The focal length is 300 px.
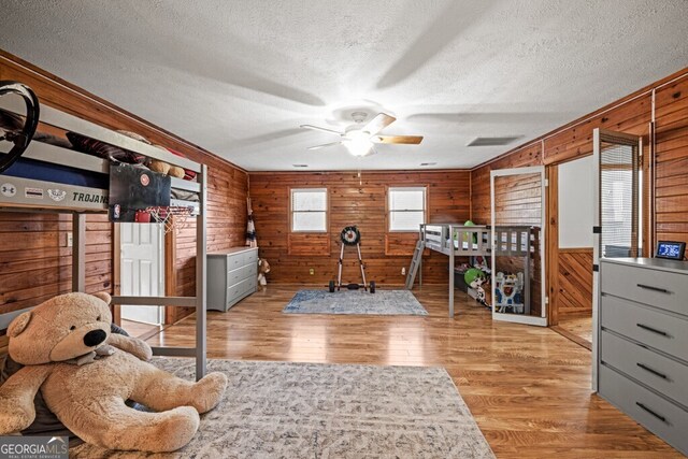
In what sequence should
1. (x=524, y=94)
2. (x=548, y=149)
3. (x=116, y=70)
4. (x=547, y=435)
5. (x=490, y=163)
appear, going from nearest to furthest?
(x=547, y=435) → (x=116, y=70) → (x=524, y=94) → (x=548, y=149) → (x=490, y=163)

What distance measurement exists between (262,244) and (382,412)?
4.85 m

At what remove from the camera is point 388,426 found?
1881mm

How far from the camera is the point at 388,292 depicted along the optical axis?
217 inches

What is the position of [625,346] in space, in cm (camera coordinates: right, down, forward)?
(187, 78, 202)

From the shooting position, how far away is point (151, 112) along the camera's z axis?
3.00m

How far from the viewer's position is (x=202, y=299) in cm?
238

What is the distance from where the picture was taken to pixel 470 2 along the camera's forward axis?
5.02 feet

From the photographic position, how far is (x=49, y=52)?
196 centimetres

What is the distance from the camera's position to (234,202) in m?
5.77

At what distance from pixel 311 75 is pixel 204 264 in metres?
1.66

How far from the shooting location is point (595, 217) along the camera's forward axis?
223 centimetres

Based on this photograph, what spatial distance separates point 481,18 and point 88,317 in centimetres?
277

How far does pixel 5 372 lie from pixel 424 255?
5.69 meters

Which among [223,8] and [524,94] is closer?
[223,8]

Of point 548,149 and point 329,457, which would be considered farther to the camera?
point 548,149

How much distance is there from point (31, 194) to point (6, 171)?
0.34 ft

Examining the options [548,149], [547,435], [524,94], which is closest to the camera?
[547,435]

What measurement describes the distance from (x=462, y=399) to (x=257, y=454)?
1416 millimetres

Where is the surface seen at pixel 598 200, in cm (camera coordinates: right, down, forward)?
(187, -21, 224)

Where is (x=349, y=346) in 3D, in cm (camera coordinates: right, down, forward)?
(6, 121, 313)

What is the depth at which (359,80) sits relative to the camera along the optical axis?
2301mm
